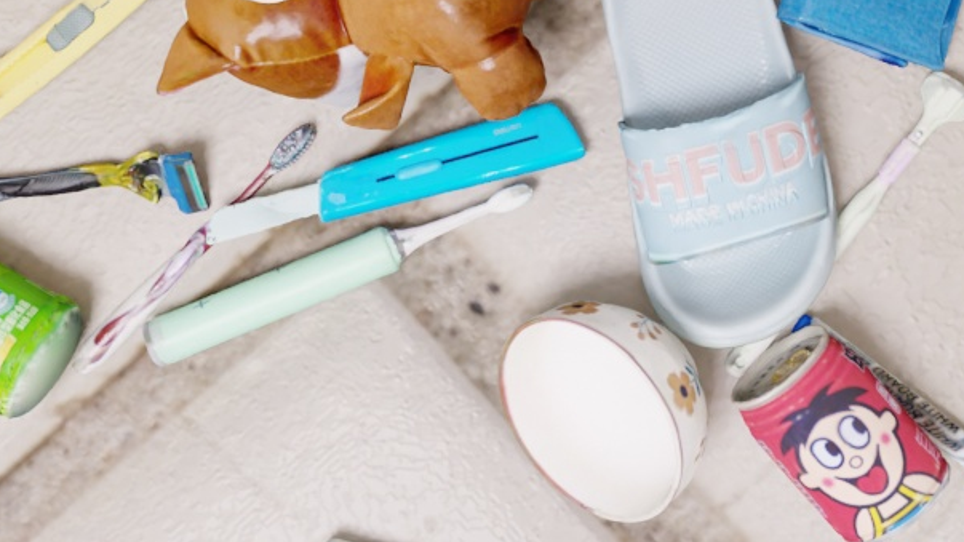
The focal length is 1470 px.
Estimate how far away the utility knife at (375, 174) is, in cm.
77.9
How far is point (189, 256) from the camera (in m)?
0.788
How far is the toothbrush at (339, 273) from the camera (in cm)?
78.3
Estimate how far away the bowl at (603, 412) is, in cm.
73.9
